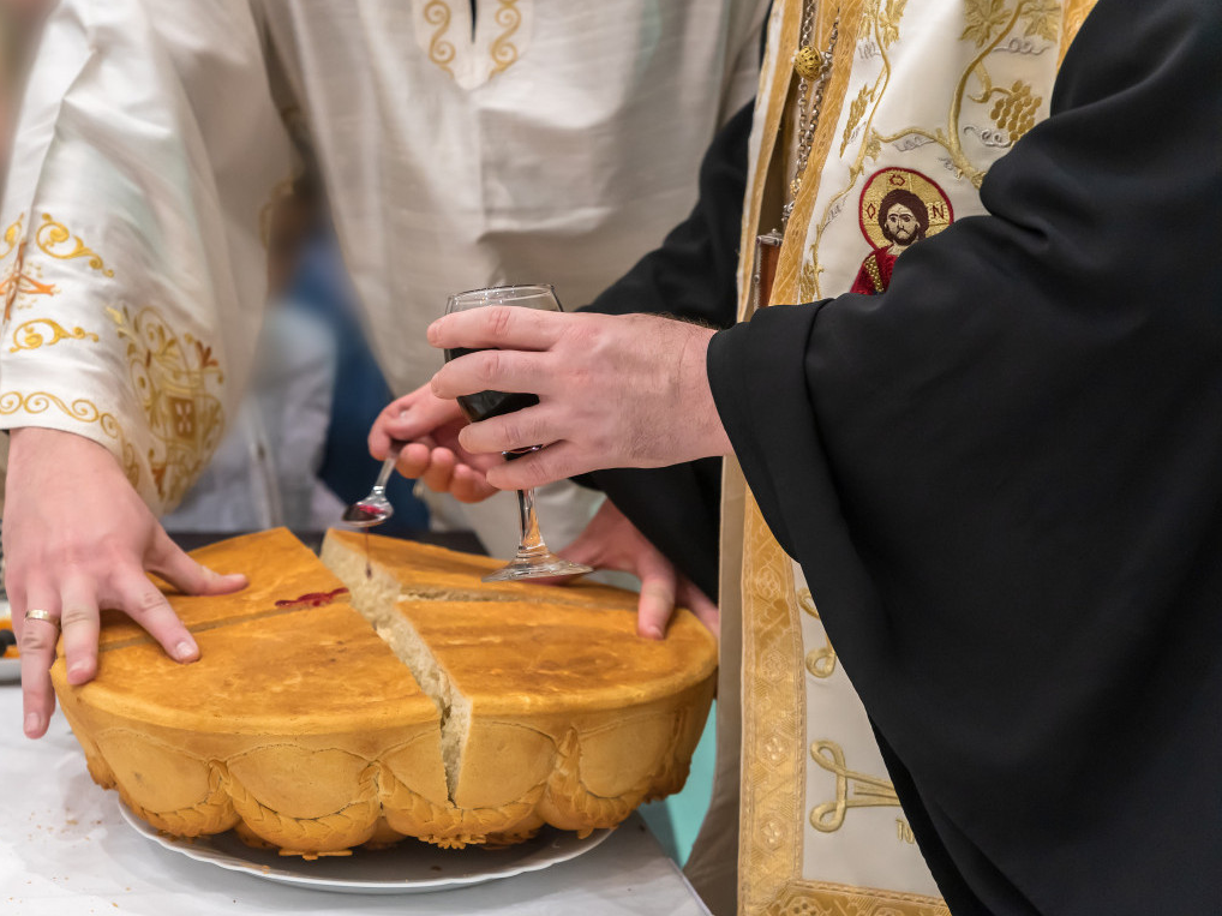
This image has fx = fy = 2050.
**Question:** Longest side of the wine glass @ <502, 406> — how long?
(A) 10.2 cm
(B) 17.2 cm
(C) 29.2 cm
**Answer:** (B)

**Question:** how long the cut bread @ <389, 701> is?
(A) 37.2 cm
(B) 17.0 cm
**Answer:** (A)

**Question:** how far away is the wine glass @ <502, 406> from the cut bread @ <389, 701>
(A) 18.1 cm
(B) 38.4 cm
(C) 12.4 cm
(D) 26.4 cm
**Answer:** (A)

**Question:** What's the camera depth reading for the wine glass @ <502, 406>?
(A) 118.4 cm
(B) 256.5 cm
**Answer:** (A)

